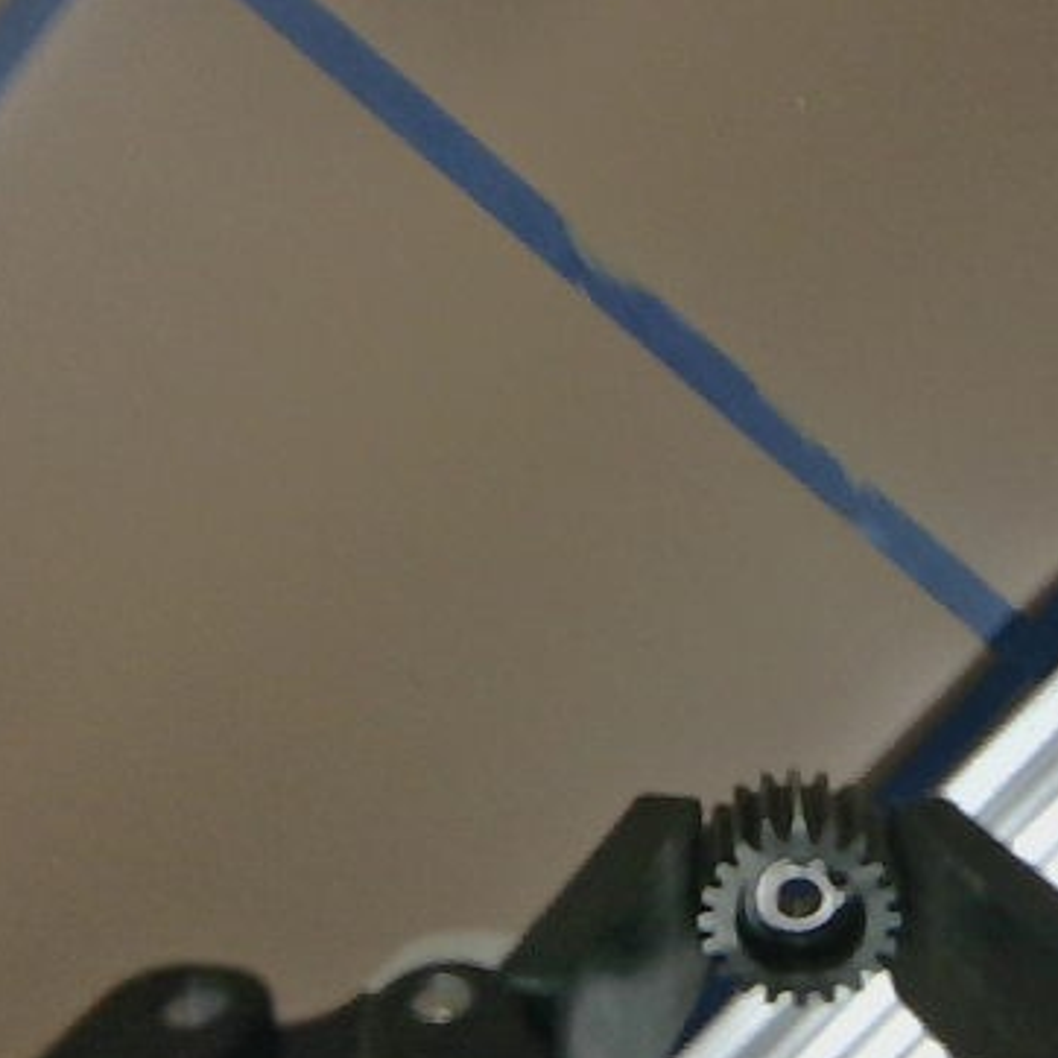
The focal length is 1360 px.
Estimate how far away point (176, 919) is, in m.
0.307
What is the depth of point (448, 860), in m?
0.305
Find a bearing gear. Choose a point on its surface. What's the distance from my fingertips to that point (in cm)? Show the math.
Where the fingertips would meet: pixel (789, 860), depth ~ 16.0 cm
Bearing gear: pixel (796, 919), depth ~ 13.4 cm
Forward = object depth - fingertip depth = 13.4 - 16.0 = -2.6 cm
Right of the fingertips ~ -0.1 cm
Down from the fingertips ~ -0.4 cm
Distance = sqrt(forward**2 + right**2 + down**2) = sqrt((-2.6)**2 + (-0.1)**2 + (-0.4)**2) = 2.6 cm
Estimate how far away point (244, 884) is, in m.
0.306
